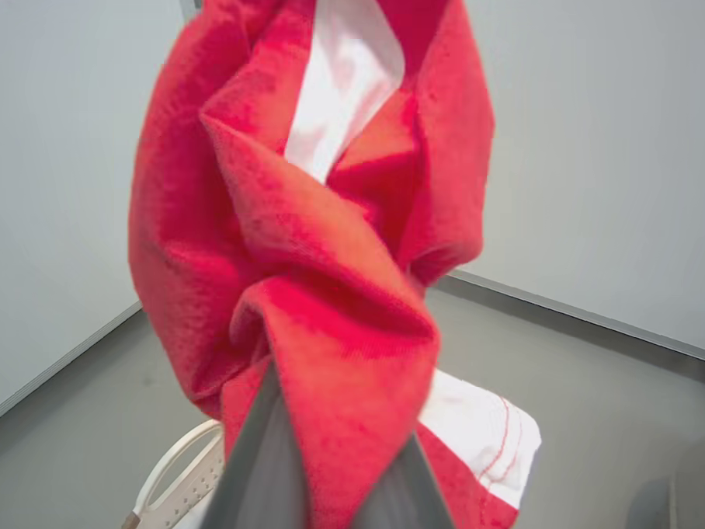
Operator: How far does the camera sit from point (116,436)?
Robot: 52 cm
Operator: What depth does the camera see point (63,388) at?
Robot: 57 cm
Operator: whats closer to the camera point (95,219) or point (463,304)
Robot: point (95,219)
